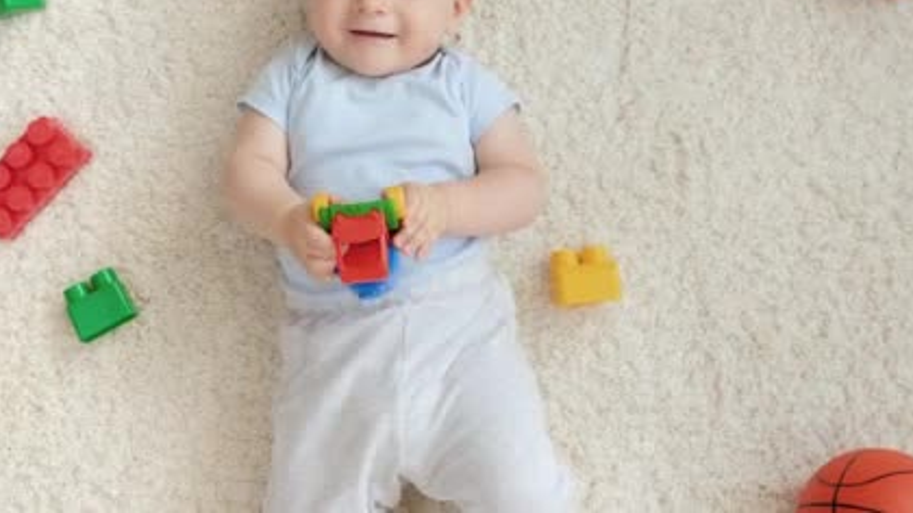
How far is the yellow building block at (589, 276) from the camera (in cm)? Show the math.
Opposite edges: (548, 276), (621, 276)
True span ≈ 7.8 cm
Span in the image = 621 − 548 = 73 px
Focal length ≈ 1150 px
Depth = focal length × true span ÷ span in the image = 1150 × 7.8 ÷ 73 = 122.9 cm
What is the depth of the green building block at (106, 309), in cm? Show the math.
Opposite edges: (69, 320), (128, 288)
True span ≈ 7.3 cm
Span in the image = √((128 − 69)² + (320 − 288)²) = 67 px
Depth = focal length × true span ÷ span in the image = 1150 × 7.3 ÷ 67 = 125.3 cm
